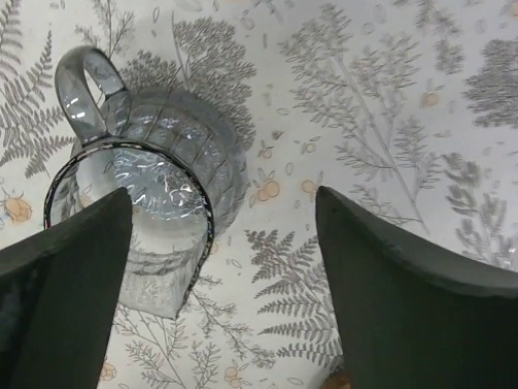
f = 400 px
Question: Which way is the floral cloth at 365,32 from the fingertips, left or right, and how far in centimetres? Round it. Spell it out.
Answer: Nine centimetres right.

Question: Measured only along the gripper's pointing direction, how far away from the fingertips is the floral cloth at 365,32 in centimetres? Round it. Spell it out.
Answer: Thirteen centimetres.

